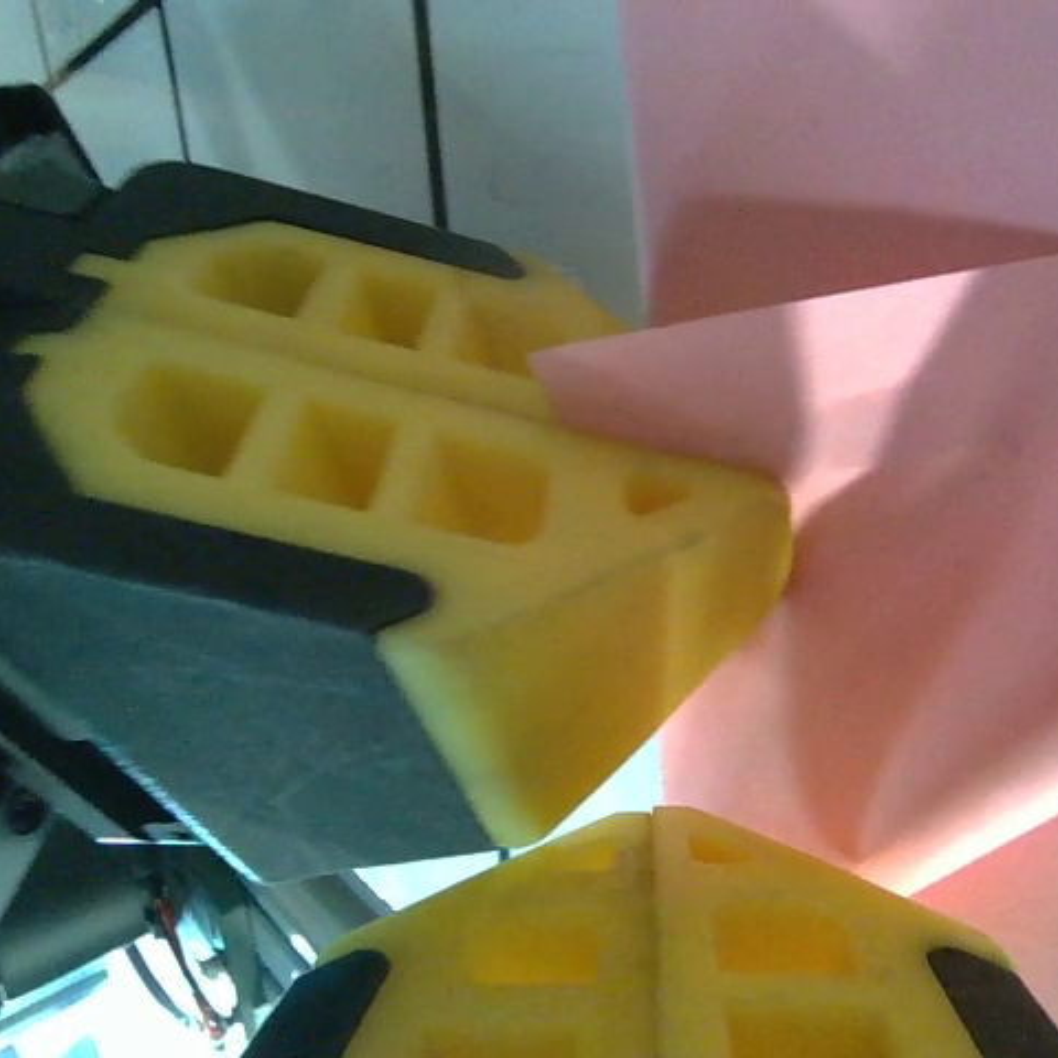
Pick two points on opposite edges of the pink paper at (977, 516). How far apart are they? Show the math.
Real size ≈ 4.8 cm
Opposite edges: (933, 277), (1034, 826)
Apparent size = √((1034 - 933)² + (826 - 277)²) = 558 px
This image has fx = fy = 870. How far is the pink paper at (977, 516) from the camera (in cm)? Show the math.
Distance from the camera = focal length × real size / apparent size = 870 × 4.8 / 558 = 7.5 cm
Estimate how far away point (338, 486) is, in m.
0.075
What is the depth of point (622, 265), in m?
0.101
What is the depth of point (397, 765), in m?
0.070
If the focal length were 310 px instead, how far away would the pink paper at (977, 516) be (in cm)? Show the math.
Distance from the camera = focal length × real size / apparent size = 310 × 4.8 / 558 = 2.7 cm
